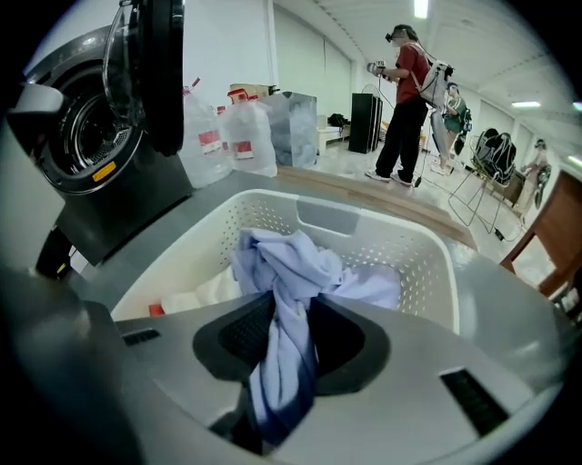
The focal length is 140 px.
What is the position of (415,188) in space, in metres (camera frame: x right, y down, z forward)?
(1.346, -0.437, 1.175)

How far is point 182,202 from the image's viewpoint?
0.53 meters

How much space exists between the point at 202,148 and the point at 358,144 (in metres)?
2.71

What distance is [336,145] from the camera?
2956 mm

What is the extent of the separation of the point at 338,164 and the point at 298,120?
2.626ft

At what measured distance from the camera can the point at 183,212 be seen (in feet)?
1.54

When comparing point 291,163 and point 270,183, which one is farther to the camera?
point 291,163

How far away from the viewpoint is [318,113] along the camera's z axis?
2.54 metres

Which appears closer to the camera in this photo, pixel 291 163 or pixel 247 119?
pixel 247 119

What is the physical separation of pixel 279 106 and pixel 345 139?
11.670 ft

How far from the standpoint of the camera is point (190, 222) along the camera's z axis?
1.370 ft

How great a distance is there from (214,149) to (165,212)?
385 millimetres

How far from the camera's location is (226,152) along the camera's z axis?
28.11 inches

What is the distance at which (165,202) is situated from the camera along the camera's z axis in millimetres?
477

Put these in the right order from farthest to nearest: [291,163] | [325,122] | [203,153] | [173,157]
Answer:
1. [325,122]
2. [291,163]
3. [203,153]
4. [173,157]

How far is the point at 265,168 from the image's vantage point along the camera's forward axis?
0.81 m

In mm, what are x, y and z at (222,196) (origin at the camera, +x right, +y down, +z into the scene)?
(-290, -132, 527)
